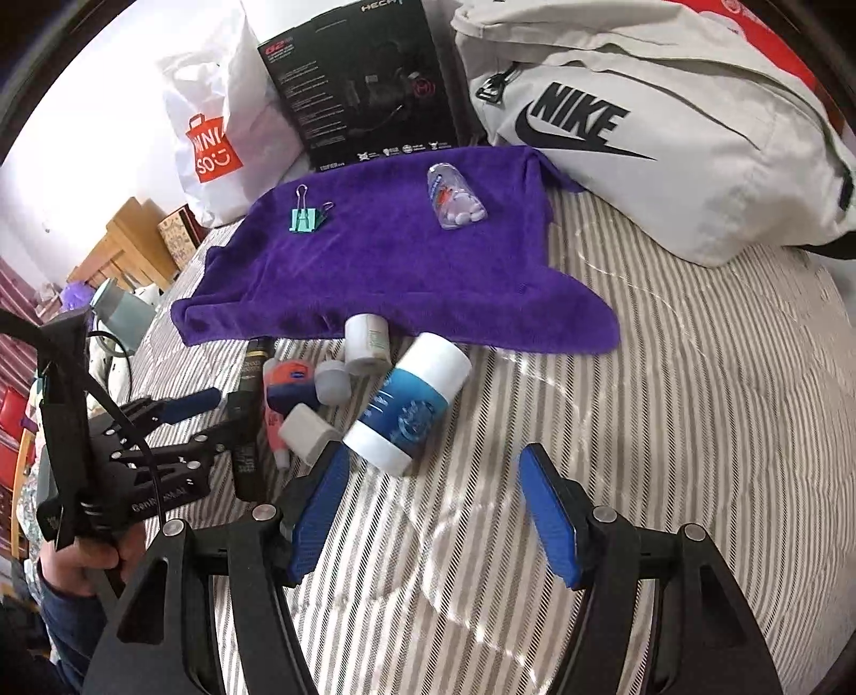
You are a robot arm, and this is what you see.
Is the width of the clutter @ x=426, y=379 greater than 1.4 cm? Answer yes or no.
Yes.
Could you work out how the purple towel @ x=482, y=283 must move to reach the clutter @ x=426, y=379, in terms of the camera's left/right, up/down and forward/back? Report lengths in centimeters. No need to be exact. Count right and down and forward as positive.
(-4, 6, -6)
